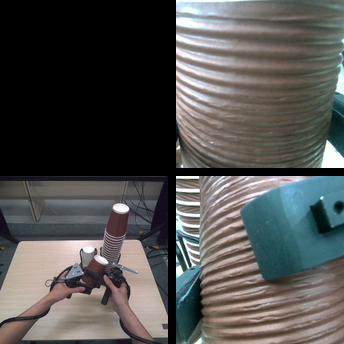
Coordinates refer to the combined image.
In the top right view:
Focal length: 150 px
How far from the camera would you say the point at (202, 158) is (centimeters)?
5.8 centimeters
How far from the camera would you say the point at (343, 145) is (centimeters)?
7.7 centimeters
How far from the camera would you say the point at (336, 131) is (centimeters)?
7.9 centimeters
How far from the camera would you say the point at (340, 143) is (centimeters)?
7.8 centimeters
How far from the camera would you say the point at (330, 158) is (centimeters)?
21.2 centimeters
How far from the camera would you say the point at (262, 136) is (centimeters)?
5.5 centimeters
